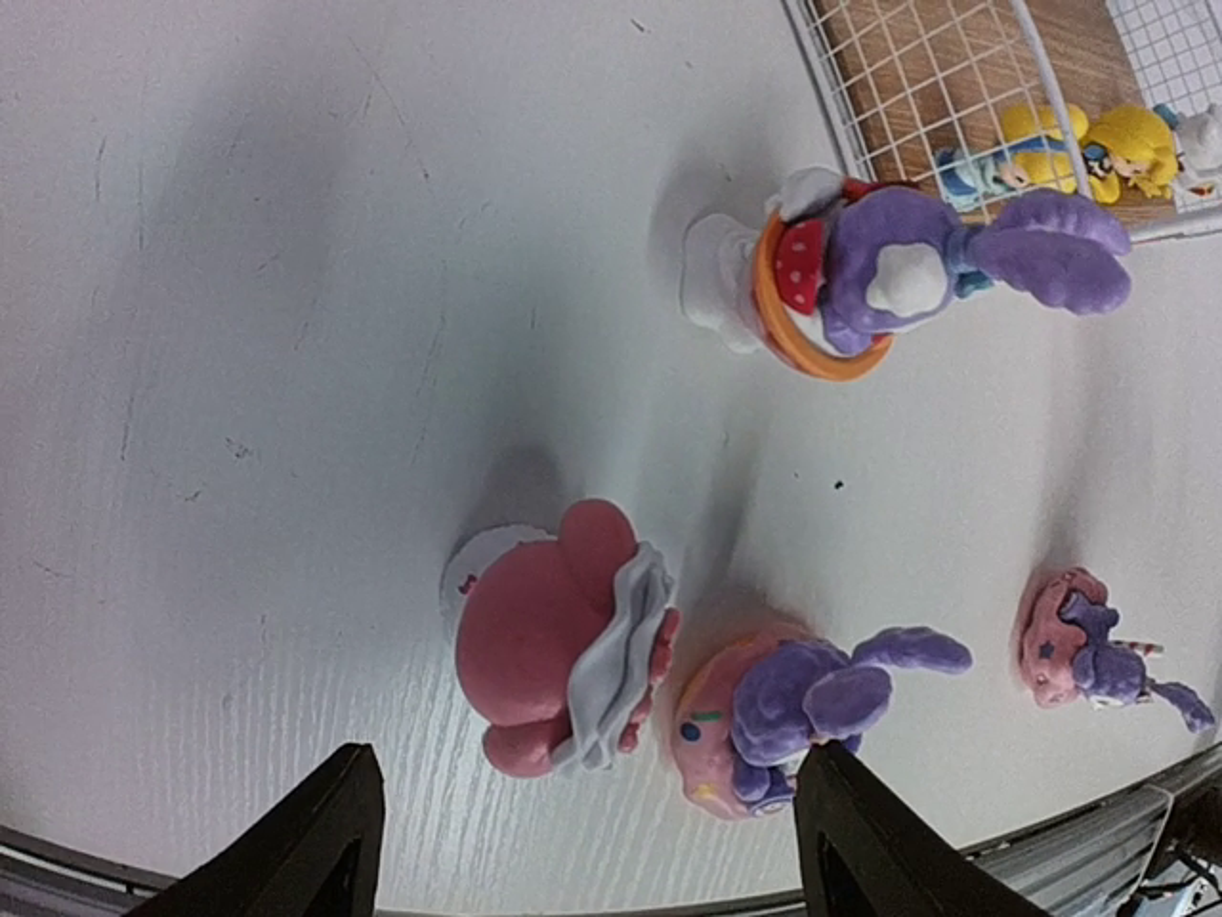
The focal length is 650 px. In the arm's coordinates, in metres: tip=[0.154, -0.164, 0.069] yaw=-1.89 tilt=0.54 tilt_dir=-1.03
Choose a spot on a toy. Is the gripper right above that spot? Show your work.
Toy: at (566, 616)
Going straight down, the gripper lands at: (556, 738)
Offset right in the picture: about 0.003 m
Offset up in the picture: about 0.022 m
Picture right, in the arm's axes = (cos(yaw), sin(yaw)) = (cos(-1.89), sin(-1.89)) = (-0.314, -0.949)
Picture up, in the arm's axes = (-sin(yaw), cos(yaw)) = (0.949, -0.314)
Move = offset right * picture right + offset up * picture up = 0.003 * (-0.314, -0.949) + 0.022 * (0.949, -0.314) = (0.020, -0.010) m
Target = tip + move = (0.154, -0.164) + (0.020, -0.010) = (0.174, -0.174) m
Distance to move = sqrt(0.020^2 + (-0.010)^2) = 0.022 m
Lined up (within 0.02 m)? 0.022 >= 0.02, so no
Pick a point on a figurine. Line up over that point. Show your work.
Figurine: at (854, 262)
Going straight down, the gripper lands at: (556, 738)
Offset right in the picture: about 0.058 m
Offset up in the picture: about 0.089 m
Picture right, in the arm's axes = (cos(yaw), sin(yaw)) = (cos(-1.89), sin(-1.89)) = (-0.314, -0.949)
Picture up, in the arm's axes = (-sin(yaw), cos(yaw)) = (0.949, -0.314)
Move = offset right * picture right + offset up * picture up = 0.058 * (-0.314, -0.949) + 0.089 * (0.949, -0.314) = (0.066, -0.083) m
Target = tip + move = (0.154, -0.164) + (0.066, -0.083) = (0.220, -0.247) m
Distance to move = sqrt(0.066^2 + (-0.083)^2) = 0.106 m
Lined up to begin with (within 0.02 m)? 0.106 >= 0.02, so no
